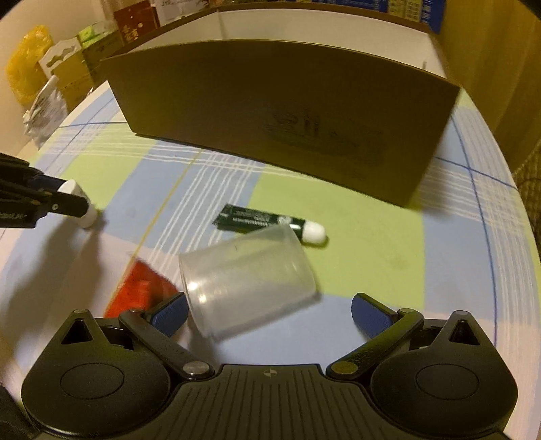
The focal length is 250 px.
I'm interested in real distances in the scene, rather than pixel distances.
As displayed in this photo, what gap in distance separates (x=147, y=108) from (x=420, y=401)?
31.0cm

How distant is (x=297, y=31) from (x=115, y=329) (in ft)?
1.39

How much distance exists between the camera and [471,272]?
157mm

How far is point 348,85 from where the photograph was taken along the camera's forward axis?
0.431ft

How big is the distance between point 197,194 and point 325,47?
6.28 inches

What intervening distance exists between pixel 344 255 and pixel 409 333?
0.11 m

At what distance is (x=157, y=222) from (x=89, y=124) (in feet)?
1.05

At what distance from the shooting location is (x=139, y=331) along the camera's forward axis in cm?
7.2

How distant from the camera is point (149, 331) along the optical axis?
0.07m

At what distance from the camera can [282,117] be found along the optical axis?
17.8cm

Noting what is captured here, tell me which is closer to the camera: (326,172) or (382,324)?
(382,324)

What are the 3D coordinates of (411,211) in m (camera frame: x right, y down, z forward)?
(0.122, -0.019, 0.193)

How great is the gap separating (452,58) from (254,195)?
26.31 inches

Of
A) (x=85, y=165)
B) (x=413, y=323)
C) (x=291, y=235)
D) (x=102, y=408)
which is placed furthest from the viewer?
(x=85, y=165)

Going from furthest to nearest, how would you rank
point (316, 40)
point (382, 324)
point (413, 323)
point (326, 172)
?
point (316, 40), point (326, 172), point (382, 324), point (413, 323)

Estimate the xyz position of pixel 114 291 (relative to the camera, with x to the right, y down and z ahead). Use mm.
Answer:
(-124, 46, 171)

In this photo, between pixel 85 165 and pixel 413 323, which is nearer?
pixel 413 323

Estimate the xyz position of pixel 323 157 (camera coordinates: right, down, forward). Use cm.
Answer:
(4.3, -6.2, 19.5)

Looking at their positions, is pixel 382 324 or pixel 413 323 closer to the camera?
pixel 413 323

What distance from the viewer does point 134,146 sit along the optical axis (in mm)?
274

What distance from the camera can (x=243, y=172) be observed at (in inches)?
9.01

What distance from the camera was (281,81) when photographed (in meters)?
0.15

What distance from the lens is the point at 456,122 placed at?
10.37 inches
